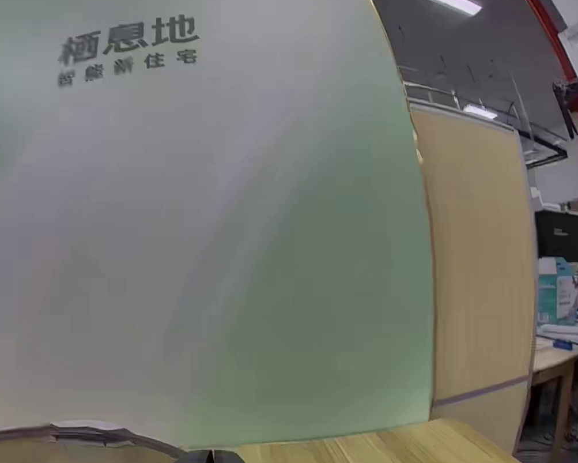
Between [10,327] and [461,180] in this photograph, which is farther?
[461,180]

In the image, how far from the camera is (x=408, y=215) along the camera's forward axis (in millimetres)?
610

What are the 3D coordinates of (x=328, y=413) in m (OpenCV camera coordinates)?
(0.083, 0.311, 0.517)

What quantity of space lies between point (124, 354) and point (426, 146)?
28.23 inches

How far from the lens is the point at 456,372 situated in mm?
604

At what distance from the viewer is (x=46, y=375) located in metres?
0.429

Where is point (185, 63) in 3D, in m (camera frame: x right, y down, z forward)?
(-0.181, -0.346, 0.595)

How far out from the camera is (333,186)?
592mm

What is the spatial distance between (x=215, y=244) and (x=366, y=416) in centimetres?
41.0

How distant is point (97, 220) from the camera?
50.4 cm

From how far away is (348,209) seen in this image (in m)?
0.589

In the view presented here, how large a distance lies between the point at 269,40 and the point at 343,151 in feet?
0.936

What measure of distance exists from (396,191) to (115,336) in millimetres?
568

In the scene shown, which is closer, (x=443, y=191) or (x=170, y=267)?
(x=170, y=267)

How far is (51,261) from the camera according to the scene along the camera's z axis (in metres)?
0.472

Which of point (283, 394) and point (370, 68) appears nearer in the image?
point (283, 394)

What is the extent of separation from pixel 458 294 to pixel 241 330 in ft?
1.481

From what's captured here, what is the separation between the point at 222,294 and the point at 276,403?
211 mm

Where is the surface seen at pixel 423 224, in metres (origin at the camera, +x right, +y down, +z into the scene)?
(0.259, -0.024, 0.613)

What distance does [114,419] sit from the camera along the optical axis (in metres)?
0.441

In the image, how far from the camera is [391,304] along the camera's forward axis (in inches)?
22.53
